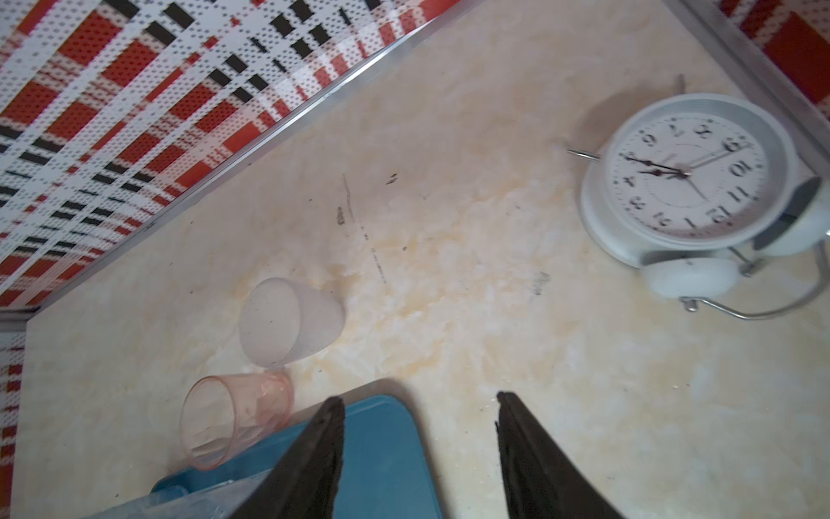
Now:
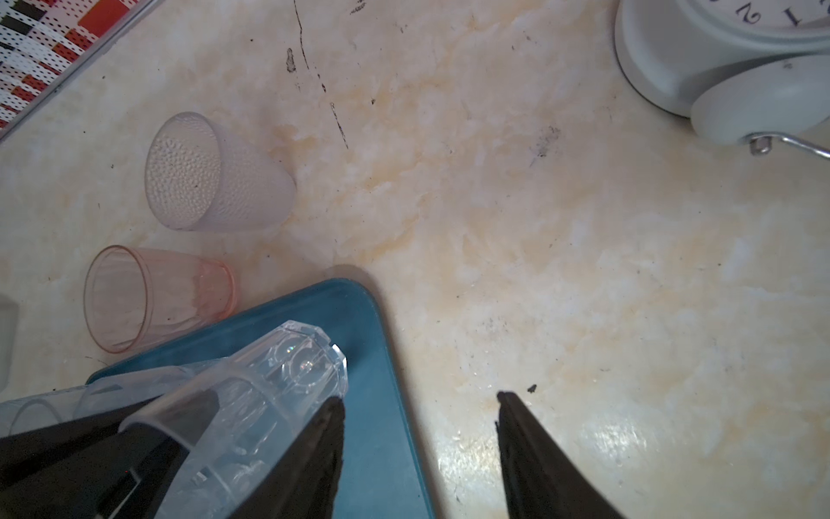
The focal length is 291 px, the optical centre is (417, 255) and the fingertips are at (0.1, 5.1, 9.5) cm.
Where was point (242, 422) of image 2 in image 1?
out of view
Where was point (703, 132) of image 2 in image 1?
[651, 288]
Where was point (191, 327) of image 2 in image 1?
[256, 439]
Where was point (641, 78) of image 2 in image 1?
[602, 243]
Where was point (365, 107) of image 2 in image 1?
[398, 253]
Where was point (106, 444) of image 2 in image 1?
out of view
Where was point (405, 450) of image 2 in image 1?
out of view
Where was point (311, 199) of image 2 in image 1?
[357, 323]
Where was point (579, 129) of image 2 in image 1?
[563, 274]
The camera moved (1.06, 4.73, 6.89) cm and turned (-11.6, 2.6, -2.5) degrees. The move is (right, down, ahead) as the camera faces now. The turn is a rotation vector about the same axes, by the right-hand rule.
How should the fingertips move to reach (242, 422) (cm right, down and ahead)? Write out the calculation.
Same point in image 1: out of view, so can't triangulate
Depth ~ 14.9 cm
Right of the camera ~ -9.0 cm
Down from the camera ~ 8.0 cm
From the fingertips = (right, down, depth) - fingertips = (-9.0, 8.0, 14.9) - (0.1, 5.1, 9.5) = (-9.1, 2.9, 5.4) cm
Between the fingers? no
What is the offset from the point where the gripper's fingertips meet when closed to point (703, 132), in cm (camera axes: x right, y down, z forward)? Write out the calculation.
Same point in image 1: (651, 288)
Lens distortion: small, but non-square pixels can throw off triangulation
Depth ~ 15.4 cm
Right of the camera ~ 15.2 cm
Down from the camera ~ -6.1 cm
From the fingertips = (right, down, depth) - fingertips = (15.2, -6.1, 15.4) - (0.1, 5.1, 9.5) = (15.1, -11.2, 5.9) cm
Between the fingers? no
